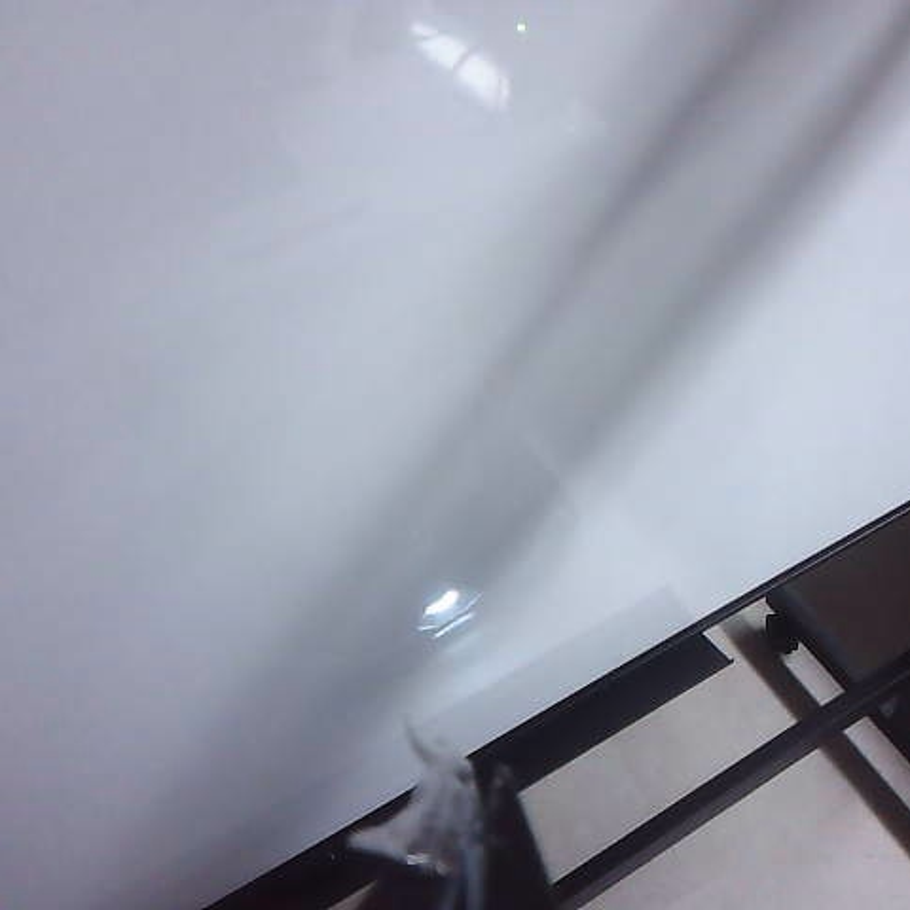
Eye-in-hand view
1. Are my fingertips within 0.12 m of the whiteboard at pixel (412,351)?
no
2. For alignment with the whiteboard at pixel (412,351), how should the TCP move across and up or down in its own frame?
left by 0.049 m, then down by 0.044 m
